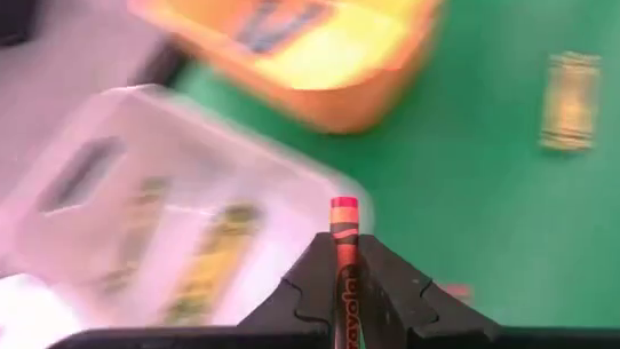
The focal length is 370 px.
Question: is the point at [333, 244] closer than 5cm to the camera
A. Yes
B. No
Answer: B. No

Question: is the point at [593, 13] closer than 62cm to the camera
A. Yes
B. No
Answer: A. Yes

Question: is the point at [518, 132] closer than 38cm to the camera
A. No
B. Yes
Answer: B. Yes

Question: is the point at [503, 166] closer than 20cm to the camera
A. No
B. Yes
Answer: A. No

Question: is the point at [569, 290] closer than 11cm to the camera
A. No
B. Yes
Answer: A. No

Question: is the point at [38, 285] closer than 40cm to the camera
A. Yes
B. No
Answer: A. Yes

